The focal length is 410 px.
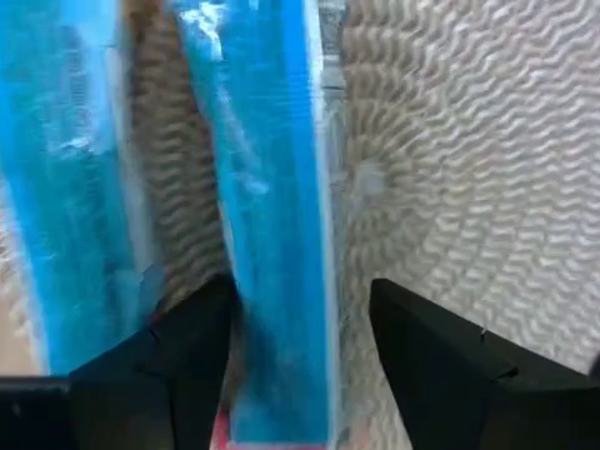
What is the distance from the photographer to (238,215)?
8.9 cm

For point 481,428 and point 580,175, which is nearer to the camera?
point 481,428

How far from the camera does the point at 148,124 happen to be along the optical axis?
3.92 inches

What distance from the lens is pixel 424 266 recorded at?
0.123 meters

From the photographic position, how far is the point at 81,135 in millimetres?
77

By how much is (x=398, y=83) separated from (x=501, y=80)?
0.031m

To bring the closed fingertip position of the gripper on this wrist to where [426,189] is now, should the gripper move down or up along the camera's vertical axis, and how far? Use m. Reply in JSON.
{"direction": "up", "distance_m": 0.030}

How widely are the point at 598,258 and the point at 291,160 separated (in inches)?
4.24

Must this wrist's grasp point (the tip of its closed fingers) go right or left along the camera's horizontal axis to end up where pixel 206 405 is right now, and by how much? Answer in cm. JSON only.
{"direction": "left", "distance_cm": 2.0}

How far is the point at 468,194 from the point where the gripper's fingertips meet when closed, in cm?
5.6

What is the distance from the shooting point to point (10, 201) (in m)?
0.076

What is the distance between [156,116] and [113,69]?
0.022 m

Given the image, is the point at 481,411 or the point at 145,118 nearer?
the point at 481,411

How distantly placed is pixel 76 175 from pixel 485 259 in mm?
114

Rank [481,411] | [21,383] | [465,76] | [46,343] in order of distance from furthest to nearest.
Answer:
[465,76] > [46,343] > [481,411] > [21,383]

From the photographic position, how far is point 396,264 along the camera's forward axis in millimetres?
121

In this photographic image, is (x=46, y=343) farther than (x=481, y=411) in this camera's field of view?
Yes

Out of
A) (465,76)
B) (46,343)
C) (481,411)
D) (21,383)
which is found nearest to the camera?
(21,383)

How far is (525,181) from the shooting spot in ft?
0.408

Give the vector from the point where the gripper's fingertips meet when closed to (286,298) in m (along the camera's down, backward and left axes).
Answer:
(-0.004, 0.018, 0.006)

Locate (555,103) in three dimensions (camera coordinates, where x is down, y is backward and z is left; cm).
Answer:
(-3.5, -12.1, -7.3)

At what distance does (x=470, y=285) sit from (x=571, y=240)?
0.034 metres

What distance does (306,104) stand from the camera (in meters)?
0.082

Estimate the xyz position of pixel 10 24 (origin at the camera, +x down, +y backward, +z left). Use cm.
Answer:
(-3.8, -7.3, 5.5)

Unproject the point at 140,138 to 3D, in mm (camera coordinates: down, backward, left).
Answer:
(-22, -100, 40)

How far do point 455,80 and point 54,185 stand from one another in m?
0.103

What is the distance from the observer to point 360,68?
108 millimetres
